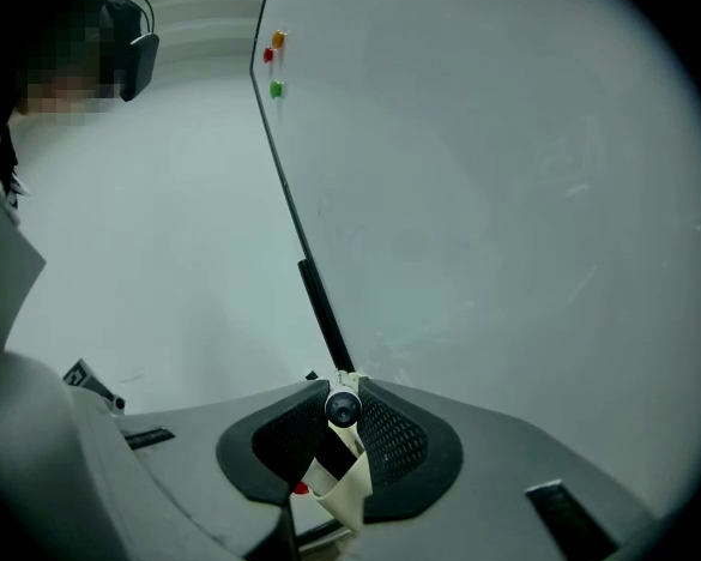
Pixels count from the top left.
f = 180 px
The straight-line distance between the surface at (289, 175) and the surface at (380, 267) is 20.0 centimeters.
Seen from the camera, the surface at (368, 252) lies at a depth of 12.4 centimeters.
The surface at (408, 199) lies at roughly 8.3 centimeters from the camera.
The surface at (373, 139) lies at roughly 8.7 centimeters from the camera.
The surface at (476, 372) has a depth from the camera of 7.3 centimeters.
Looking through the camera, the surface at (295, 140) is about 17.3 centimeters away.
